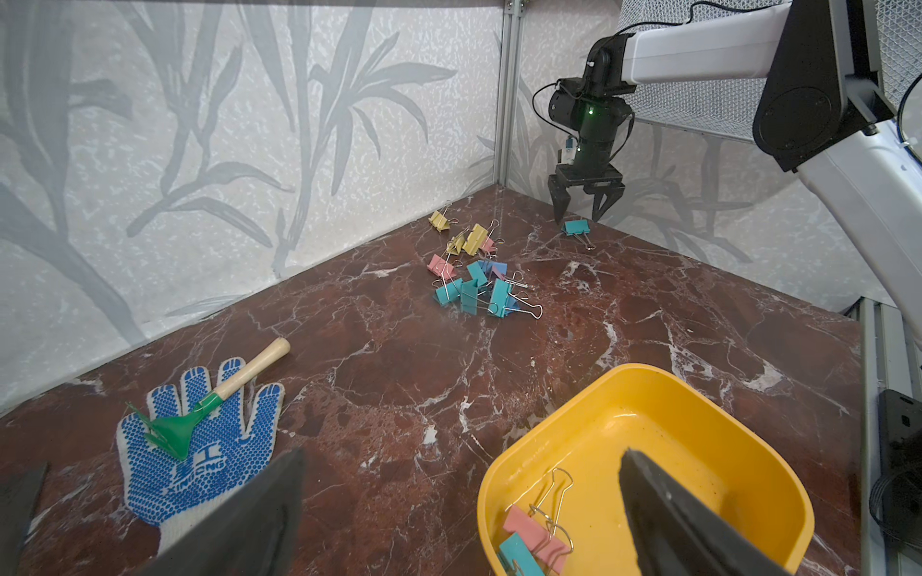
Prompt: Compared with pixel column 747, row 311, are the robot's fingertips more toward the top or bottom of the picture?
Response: bottom

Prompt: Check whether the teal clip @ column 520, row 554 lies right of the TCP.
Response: yes

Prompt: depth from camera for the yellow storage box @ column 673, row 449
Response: 33.4 cm

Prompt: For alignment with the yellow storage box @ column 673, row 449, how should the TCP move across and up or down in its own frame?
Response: right: 22.2 cm, then down: 20.4 cm

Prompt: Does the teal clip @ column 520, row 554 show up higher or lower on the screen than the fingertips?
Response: lower

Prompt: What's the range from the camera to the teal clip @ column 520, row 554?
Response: 25.0 cm

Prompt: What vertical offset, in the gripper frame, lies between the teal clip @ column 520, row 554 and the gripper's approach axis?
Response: down: 19.8 cm

